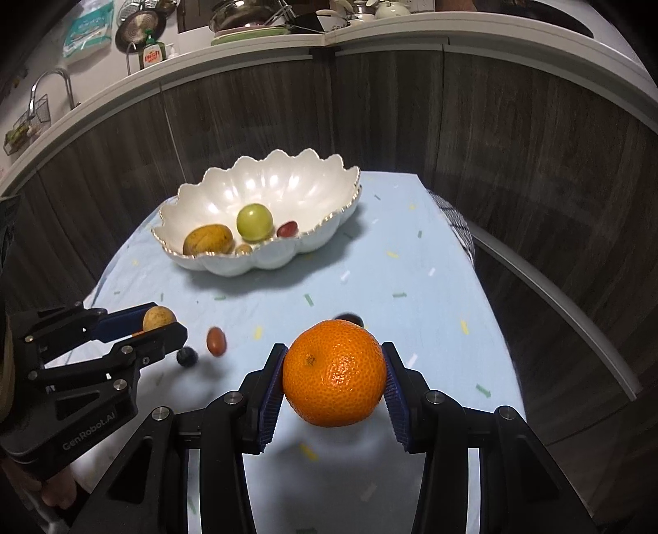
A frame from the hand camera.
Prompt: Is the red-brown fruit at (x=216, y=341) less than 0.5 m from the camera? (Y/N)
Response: Y

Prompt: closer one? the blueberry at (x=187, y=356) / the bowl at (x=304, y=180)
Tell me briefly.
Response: The blueberry.

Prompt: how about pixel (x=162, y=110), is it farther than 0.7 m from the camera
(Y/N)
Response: N

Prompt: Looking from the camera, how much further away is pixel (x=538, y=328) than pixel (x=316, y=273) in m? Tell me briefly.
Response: Looks like 0.065 m.

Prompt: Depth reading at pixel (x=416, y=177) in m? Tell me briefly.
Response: Somewhere near 0.424 m.

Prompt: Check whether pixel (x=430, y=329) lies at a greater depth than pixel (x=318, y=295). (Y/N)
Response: N

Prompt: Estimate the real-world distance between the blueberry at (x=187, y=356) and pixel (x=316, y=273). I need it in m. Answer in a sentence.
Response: I get 0.159 m.

